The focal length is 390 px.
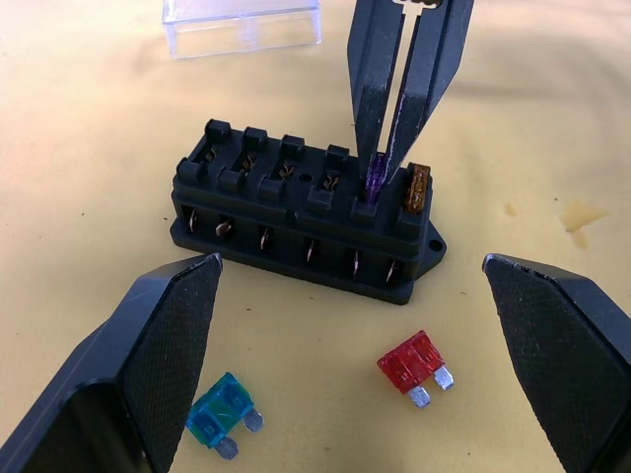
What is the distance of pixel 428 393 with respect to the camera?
12.2 cm

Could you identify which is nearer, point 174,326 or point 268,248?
point 174,326

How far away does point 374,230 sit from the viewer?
0.132 m

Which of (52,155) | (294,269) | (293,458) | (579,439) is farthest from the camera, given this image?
(52,155)

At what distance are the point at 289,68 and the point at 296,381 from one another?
18.1cm

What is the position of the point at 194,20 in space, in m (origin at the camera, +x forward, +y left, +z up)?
(0.226, 0.069, 0.124)

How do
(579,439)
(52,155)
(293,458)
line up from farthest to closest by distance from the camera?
(52,155), (293,458), (579,439)

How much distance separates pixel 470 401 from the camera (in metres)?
0.119

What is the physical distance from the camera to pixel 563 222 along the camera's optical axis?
162 millimetres

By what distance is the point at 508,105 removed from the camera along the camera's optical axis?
0.209 metres

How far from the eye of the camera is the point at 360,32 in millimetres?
124

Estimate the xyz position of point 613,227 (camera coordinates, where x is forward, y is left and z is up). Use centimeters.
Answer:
(16.0, -12.4, 0.3)

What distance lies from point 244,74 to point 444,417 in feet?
0.667

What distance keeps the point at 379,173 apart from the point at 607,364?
88 mm

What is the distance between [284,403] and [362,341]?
0.033m

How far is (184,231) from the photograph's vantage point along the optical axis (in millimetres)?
155

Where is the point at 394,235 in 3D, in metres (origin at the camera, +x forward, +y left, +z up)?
(0.130, -0.027, 0.000)

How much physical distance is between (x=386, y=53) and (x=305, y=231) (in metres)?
0.063

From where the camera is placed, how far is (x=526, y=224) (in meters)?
0.162

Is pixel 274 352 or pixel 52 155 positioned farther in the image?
pixel 52 155

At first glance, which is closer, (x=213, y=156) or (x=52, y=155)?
(x=213, y=156)

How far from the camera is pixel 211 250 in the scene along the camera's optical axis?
0.508ft

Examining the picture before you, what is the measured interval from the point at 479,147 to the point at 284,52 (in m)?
0.133
